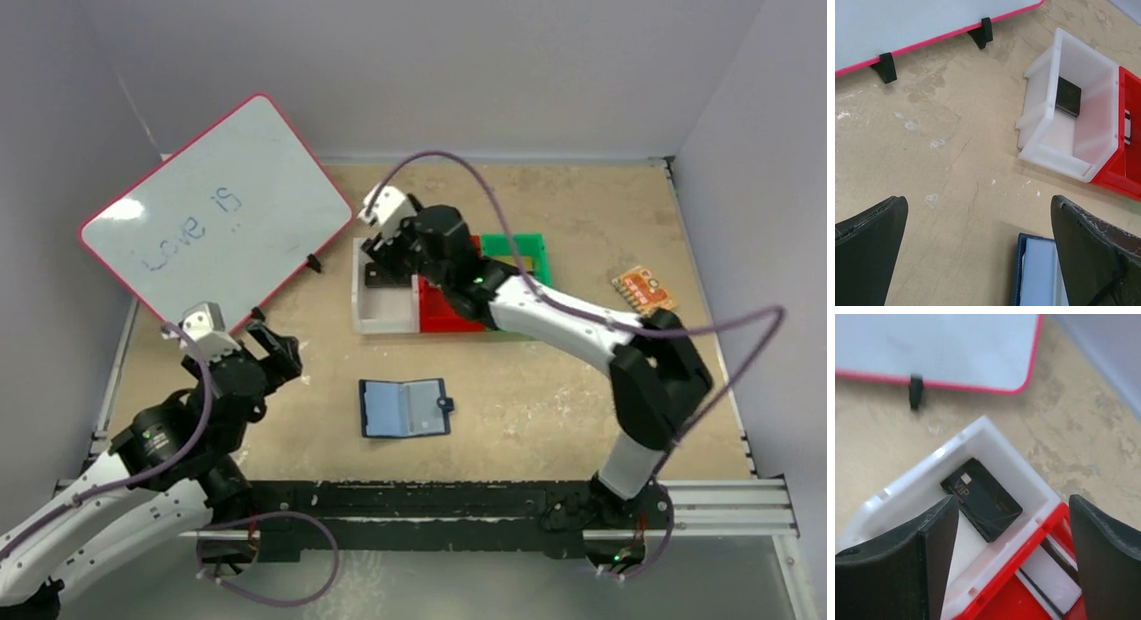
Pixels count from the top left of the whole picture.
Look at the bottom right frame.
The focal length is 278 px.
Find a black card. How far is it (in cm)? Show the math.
Position in the image: (982, 499)
Edge pixels: (964, 514), (1000, 483)
Size in the image = √((1000 − 964)² + (514 − 483)²) = 48 px
Physical size ≈ 5.6 cm
Depth = focal length × physical size ÷ size in the image = 278 × 5.6 ÷ 48 = 32.4 cm
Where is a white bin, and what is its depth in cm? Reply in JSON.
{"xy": [1009, 451], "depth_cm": 28.2}
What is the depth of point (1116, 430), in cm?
43.7
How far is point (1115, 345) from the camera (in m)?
0.46
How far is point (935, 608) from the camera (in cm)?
10.7
